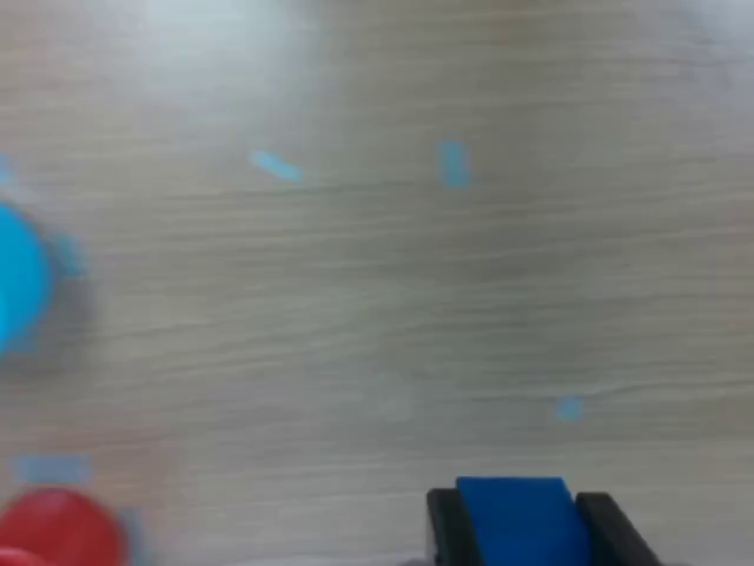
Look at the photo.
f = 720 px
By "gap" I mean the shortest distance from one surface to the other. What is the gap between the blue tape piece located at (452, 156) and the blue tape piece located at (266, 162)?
Around 7.3 cm
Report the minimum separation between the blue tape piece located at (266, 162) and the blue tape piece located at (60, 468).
Around 20.2 cm
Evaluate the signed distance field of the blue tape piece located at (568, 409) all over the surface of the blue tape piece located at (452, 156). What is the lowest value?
Around 13.4 cm
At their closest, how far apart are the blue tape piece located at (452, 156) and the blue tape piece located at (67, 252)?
Around 19.9 cm
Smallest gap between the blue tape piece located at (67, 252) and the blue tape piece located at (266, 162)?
Around 10.7 cm
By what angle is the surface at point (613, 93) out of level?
Around 0 degrees
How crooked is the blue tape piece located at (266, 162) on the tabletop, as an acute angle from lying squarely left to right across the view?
Around 26 degrees
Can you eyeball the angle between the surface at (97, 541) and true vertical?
Around 3 degrees
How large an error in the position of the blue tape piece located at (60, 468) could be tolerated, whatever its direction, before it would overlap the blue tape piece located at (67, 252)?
Around 10.8 cm
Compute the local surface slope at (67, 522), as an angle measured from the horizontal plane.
Around 84 degrees
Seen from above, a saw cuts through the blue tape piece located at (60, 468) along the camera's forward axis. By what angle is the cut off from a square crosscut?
Around 1 degree
